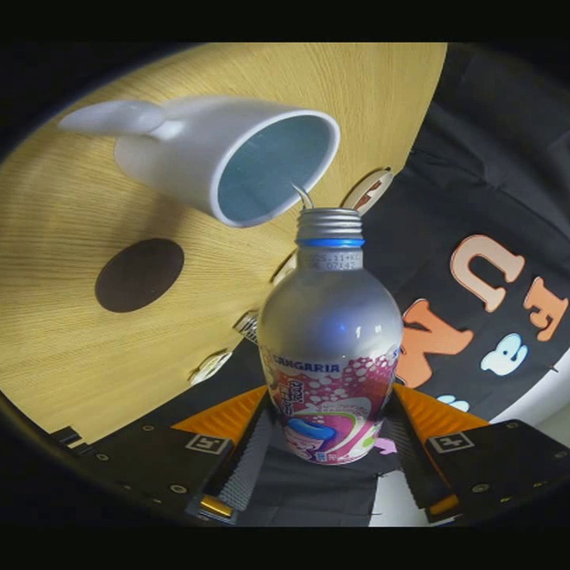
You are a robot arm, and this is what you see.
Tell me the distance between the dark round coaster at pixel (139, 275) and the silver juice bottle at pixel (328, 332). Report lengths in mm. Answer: ~230 millimetres.
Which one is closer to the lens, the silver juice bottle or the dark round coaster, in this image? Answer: The silver juice bottle.
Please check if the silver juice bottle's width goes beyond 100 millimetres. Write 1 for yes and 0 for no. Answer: 0
